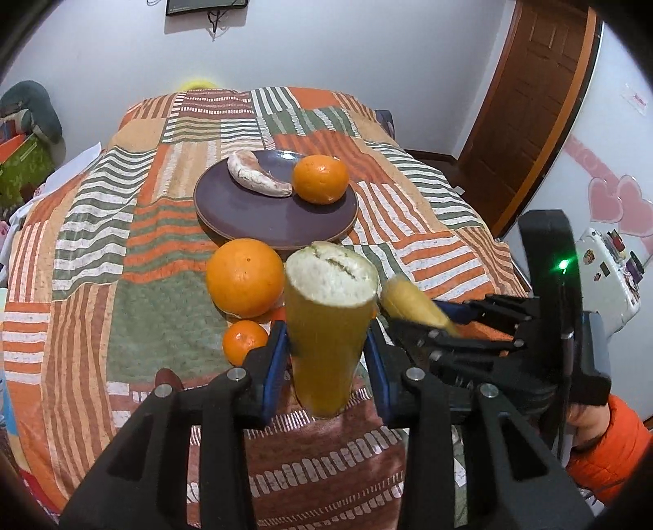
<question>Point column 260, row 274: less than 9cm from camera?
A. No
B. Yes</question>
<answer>A. No</answer>
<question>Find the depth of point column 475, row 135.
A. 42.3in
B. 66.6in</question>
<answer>B. 66.6in</answer>
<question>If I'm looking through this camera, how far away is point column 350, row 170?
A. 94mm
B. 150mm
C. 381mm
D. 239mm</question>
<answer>C. 381mm</answer>
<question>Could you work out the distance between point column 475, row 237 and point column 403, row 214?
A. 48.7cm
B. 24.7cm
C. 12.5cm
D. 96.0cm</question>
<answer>C. 12.5cm</answer>
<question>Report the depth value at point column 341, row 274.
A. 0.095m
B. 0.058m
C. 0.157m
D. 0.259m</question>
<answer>A. 0.095m</answer>
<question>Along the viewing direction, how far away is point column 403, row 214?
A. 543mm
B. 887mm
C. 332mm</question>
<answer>C. 332mm</answer>
